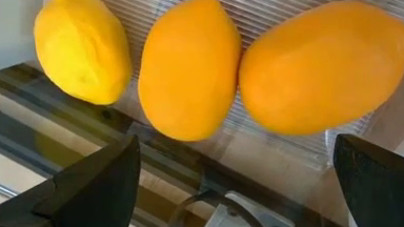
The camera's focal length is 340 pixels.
Side of the lemon near (x=82, y=45) with respect to the end effector: left or right? Tell me briefly.
Confirmed: left.

For pointing straight at the lemon near (x=82, y=45), is the needed shift up or down in the camera frame? Tell me briefly.
Up, in the camera frame.

Going 10 cm along the direction the fingers point: short of the lemon near (x=82, y=45) still?
No.

